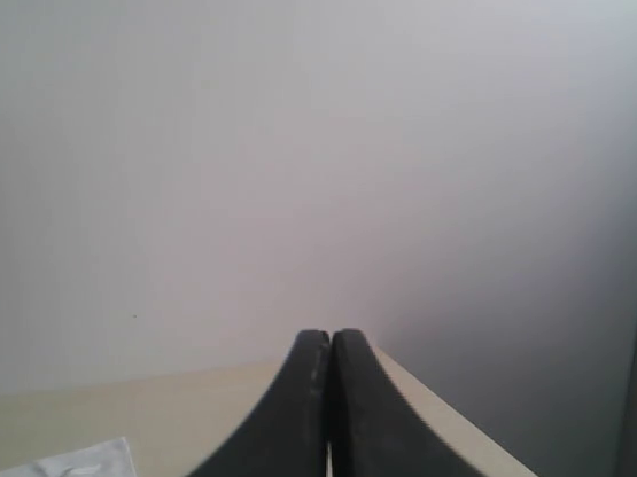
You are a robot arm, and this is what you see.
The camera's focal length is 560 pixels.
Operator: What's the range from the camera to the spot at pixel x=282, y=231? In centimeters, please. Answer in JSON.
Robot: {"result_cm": 71.8}
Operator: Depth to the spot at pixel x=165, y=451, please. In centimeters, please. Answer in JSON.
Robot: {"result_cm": 56.0}
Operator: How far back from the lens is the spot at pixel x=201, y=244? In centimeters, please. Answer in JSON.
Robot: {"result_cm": 68.8}
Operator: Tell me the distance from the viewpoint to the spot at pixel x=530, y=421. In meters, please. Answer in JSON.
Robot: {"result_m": 0.944}
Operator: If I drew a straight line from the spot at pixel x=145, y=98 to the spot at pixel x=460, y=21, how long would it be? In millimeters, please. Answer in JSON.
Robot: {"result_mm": 407}
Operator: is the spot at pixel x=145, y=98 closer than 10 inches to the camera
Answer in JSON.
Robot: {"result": false}
